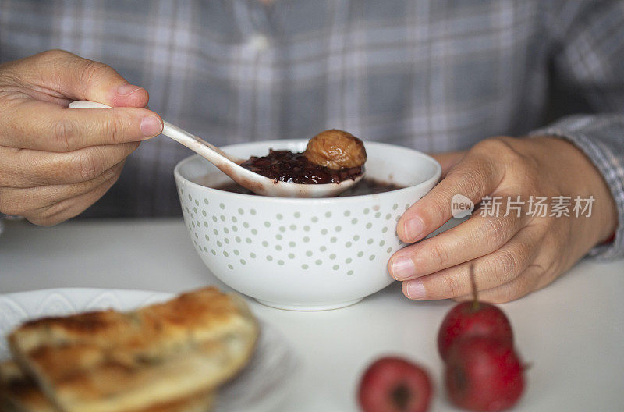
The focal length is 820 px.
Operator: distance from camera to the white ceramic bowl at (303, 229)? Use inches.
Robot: approximately 13.7 inches
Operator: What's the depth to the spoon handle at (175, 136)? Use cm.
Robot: approximately 38.2 centimetres
